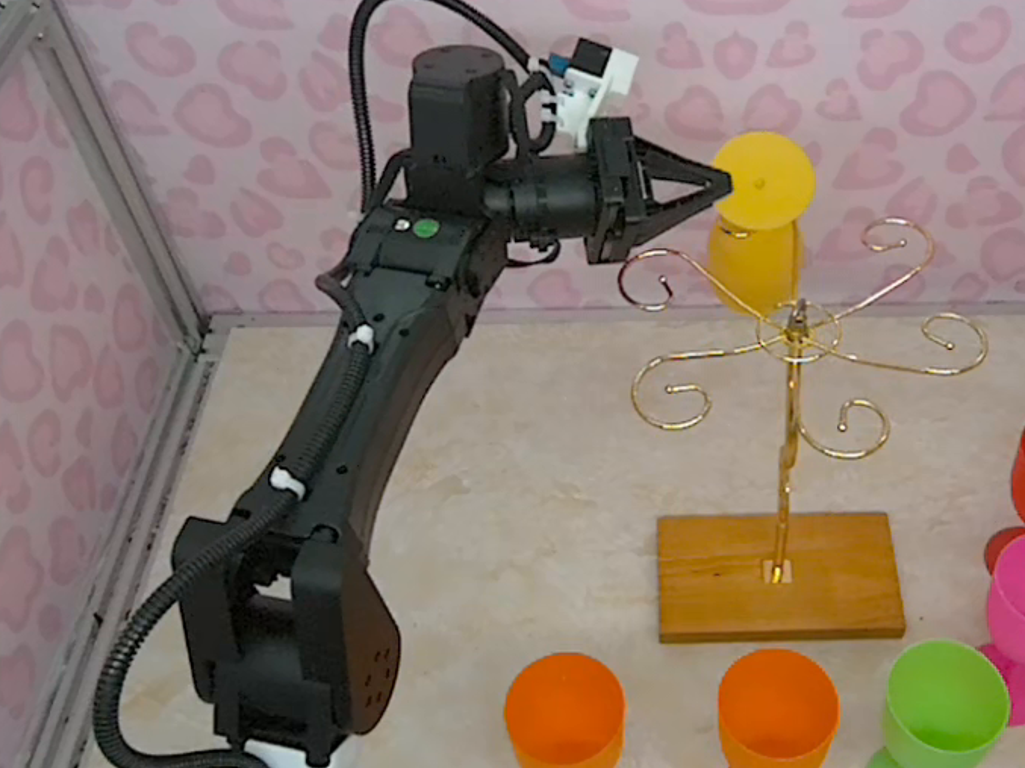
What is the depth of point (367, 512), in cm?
60.3
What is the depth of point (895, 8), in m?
0.997
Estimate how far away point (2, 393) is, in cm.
95.2
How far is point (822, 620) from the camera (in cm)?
97.6
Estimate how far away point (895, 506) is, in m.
1.075
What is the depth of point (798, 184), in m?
0.804
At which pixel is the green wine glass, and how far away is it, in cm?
(945, 712), 82.3 cm
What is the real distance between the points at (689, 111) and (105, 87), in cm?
53.8
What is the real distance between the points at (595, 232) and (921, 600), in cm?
46.5
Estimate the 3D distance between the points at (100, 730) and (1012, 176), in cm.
95.2
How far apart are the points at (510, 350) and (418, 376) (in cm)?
56.0
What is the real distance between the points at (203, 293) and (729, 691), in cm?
79.1
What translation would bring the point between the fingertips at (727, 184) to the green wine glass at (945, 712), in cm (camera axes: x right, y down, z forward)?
16.0, 37.8, 2.8
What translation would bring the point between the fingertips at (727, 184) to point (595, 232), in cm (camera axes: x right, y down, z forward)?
-9.0, 3.9, -3.3
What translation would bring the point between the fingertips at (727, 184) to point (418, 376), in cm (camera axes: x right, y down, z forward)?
-18.4, 14.0, -14.5
